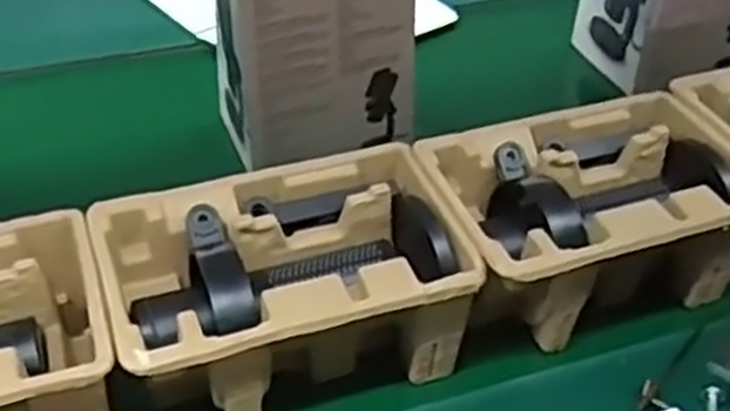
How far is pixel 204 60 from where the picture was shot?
82.6cm

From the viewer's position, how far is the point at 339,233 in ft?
2.014

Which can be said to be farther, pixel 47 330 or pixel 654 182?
pixel 654 182

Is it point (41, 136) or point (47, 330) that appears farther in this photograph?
point (41, 136)

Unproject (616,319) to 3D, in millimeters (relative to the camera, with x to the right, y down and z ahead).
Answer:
(190, 86, 675)

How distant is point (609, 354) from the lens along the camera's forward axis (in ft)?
2.110

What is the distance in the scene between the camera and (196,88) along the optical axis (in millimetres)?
824

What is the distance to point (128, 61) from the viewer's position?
32.28 inches

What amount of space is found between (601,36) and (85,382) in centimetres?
62.2

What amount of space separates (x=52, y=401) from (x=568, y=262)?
31.6 centimetres

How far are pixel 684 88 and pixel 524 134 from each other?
0.145m

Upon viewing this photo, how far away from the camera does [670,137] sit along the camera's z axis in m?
0.681

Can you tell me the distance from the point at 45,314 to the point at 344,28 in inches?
12.29

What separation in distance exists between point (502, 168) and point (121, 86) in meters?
0.368

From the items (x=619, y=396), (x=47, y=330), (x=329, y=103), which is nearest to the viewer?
(x=47, y=330)

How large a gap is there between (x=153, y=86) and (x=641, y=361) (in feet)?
1.574

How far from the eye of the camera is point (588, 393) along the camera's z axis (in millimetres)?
628

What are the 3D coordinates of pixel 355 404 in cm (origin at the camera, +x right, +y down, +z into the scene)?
(-0.7, 13.6, 61.5)

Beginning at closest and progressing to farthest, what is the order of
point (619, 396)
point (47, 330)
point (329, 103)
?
point (47, 330), point (619, 396), point (329, 103)

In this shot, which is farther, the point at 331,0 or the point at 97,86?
the point at 97,86

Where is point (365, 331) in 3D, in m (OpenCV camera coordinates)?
(0.000, 0.086, 0.617)

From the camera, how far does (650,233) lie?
58.0 cm

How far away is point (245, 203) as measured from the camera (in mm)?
611
